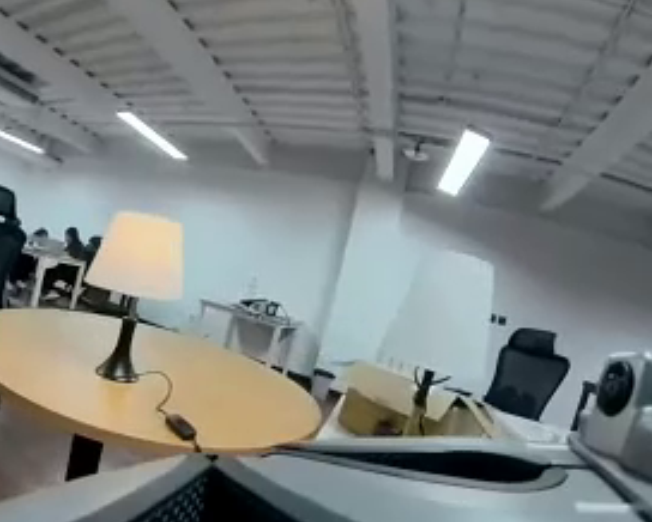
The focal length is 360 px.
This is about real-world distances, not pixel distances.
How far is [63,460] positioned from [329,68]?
3477 mm

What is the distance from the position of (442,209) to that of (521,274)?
118.3 cm

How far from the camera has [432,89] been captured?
10.246 feet

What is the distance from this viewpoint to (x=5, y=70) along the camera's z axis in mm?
2941

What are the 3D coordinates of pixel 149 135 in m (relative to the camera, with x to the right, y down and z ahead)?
(-1.885, -1.451, 3.571)

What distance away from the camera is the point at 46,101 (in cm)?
385.9

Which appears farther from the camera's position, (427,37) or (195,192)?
(195,192)

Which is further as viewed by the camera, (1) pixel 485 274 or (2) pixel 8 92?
(2) pixel 8 92

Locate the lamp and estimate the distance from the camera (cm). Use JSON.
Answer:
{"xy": [137, 269], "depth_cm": 62.6}

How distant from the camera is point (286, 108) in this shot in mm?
3922

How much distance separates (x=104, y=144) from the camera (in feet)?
16.998

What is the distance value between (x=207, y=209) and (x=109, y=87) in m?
2.129

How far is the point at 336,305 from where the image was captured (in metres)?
4.390

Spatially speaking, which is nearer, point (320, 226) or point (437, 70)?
point (437, 70)

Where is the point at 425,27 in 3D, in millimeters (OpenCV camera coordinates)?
(772, -1609, 2382)

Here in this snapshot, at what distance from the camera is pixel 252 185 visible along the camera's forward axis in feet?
15.911

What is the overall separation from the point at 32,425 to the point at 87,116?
4637 mm

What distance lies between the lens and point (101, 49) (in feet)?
9.552
